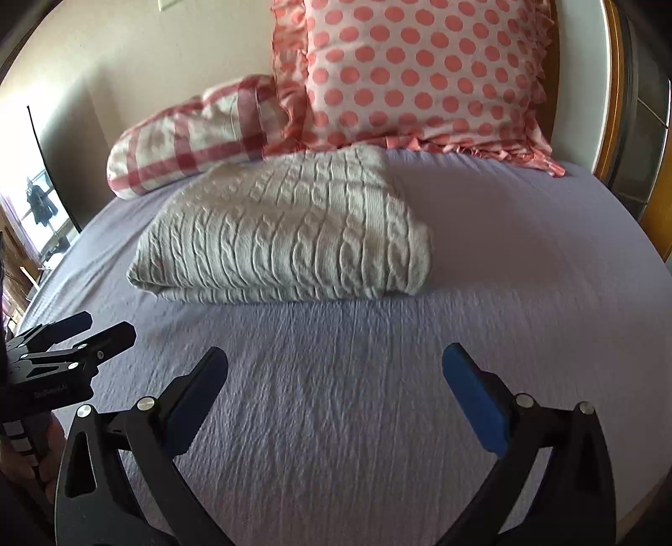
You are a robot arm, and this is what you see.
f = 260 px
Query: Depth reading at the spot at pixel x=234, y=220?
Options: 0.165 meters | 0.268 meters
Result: 0.165 meters
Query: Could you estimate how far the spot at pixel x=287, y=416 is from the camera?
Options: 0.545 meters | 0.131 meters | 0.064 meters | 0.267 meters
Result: 0.131 meters
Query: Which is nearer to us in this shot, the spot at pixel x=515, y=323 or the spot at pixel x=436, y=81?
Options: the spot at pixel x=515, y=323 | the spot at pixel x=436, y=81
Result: the spot at pixel x=515, y=323
